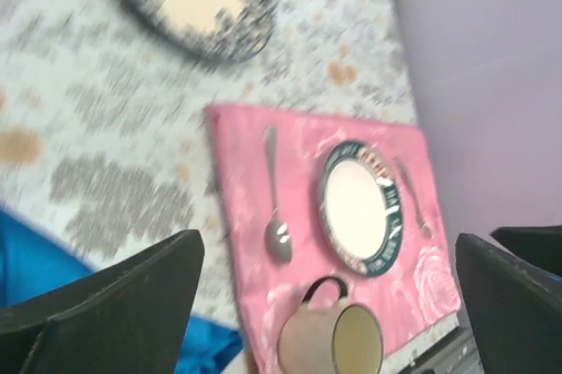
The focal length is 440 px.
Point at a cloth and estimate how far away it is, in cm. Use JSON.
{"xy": [25, 265], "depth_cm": 28.5}
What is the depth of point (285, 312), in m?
0.498
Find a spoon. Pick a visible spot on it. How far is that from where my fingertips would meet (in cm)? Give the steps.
Where the fingertips would meet: pixel (327, 241), depth ≈ 14.9 cm
Spoon: pixel (277, 237), depth ≈ 51.0 cm
Ahead = object depth - fingertip depth = 51.0 - 14.9 = 36.1 cm
Right of the fingertips ≈ -6.2 cm
Down from the fingertips ≈ 3.9 cm
Distance = √(ahead² + right² + down²) = √(36.1² + (-6.2)² + 3.9²) = 36.8 cm
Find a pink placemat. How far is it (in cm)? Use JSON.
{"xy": [411, 296], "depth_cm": 71.2}
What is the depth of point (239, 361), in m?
0.450
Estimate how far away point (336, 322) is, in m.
0.446
